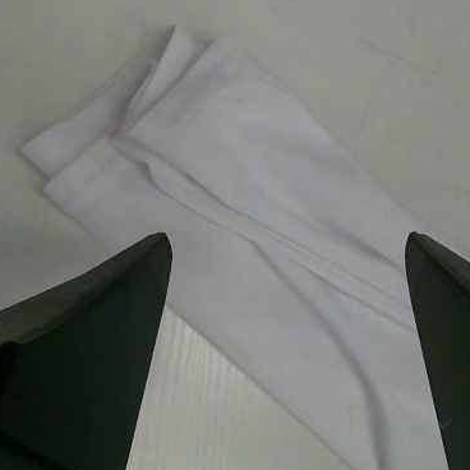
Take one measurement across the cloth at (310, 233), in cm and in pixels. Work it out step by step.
True size: about 13.9 cm
Edges: (212, 343), (365, 173)
Size in the image = sqrt((365 - 212)^2 + (343 - 173)^2) = 229 px
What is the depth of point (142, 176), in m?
0.256
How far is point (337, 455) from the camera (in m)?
0.283
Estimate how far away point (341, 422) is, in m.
0.287
